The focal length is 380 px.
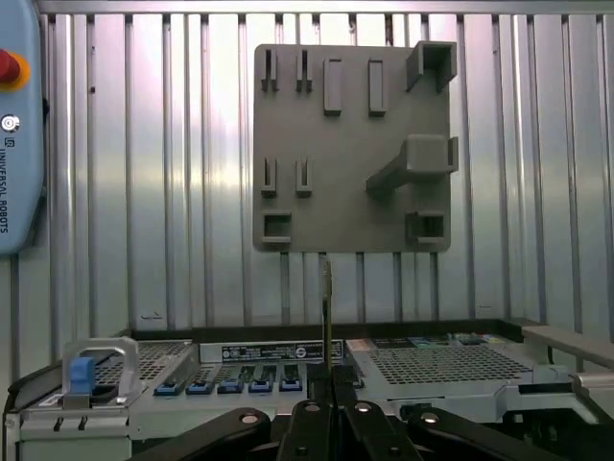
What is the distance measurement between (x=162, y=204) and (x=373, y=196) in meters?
0.22

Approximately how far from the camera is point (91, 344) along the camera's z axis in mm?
255

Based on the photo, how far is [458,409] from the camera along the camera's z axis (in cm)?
23.1

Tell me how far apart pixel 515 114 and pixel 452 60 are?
0.11m

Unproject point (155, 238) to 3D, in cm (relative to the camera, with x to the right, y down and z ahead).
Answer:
(-15.5, 0.3, 39.4)

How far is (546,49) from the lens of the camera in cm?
41.8

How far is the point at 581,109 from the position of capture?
0.42 m

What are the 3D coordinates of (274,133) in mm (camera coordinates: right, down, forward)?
(-32, -107, 395)

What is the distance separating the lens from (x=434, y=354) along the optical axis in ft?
1.06

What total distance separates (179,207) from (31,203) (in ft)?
0.45

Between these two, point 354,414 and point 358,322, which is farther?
point 358,322

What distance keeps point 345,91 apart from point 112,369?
335 mm

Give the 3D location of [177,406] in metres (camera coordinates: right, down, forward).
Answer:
(-0.077, 0.103, 0.227)

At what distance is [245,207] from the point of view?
39.9cm

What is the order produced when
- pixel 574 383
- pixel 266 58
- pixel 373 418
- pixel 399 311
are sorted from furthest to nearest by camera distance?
pixel 399 311 → pixel 266 58 → pixel 574 383 → pixel 373 418

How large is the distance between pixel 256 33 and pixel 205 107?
97 millimetres

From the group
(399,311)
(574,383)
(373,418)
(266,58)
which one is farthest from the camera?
(399,311)

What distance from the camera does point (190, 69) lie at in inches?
15.77

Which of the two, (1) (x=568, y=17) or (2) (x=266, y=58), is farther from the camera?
(1) (x=568, y=17)

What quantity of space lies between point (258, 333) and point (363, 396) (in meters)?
0.17

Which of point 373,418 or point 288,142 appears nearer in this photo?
point 373,418

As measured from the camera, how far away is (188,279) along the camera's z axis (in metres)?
0.39

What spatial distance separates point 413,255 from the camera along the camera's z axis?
1.328 ft
